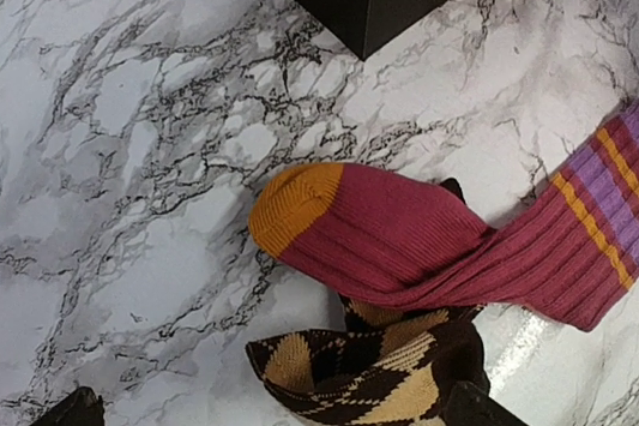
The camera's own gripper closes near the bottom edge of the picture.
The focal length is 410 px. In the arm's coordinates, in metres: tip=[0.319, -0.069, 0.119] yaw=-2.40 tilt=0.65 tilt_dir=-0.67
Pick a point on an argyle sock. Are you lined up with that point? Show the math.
Argyle sock: pixel (371, 382)
Where the gripper would land if it went straight down: (297, 362)
Offset right in the image ≈ 0.029 m
Offset up in the image ≈ -0.005 m
Image right, in the arm's axes = (cos(yaw), sin(yaw)) = (cos(-2.40), sin(-2.40)) = (-0.737, -0.675)
Image up, in the arm's axes = (-sin(yaw), cos(yaw)) = (0.675, -0.737)
Move = offset right * image right + offset up * image up = 0.029 * (-0.737, -0.675) + (-0.005) * (0.675, -0.737) = (-0.025, -0.016) m
New position = tip + move = (0.319, -0.069) + (-0.025, -0.016) = (0.294, -0.085) m
Distance to move = sqrt((-0.025)^2 + (-0.016)^2) = 0.030 m
Lined up (within 0.02 m)? 0.030 >= 0.02, so no
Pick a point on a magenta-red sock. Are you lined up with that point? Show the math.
Magenta-red sock: pixel (395, 238)
Where the gripper would land if it went straight down: (297, 362)
Offset right in the image ≈ 0.045 m
Offset up in the image ≈ 0.054 m
Image right, in the arm's axes = (cos(yaw), sin(yaw)) = (cos(-2.40), sin(-2.40)) = (-0.737, -0.675)
Image up, in the arm's axes = (-sin(yaw), cos(yaw)) = (0.675, -0.737)
Move = offset right * image right + offset up * image up = 0.045 * (-0.737, -0.675) + 0.054 * (0.675, -0.737) = (0.003, -0.070) m
New position = tip + move = (0.319, -0.069) + (0.003, -0.070) = (0.322, -0.139) m
Distance to move = sqrt(0.003^2 + (-0.070)^2) = 0.070 m
Lined up (within 0.02 m)? 0.070 >= 0.02, so no
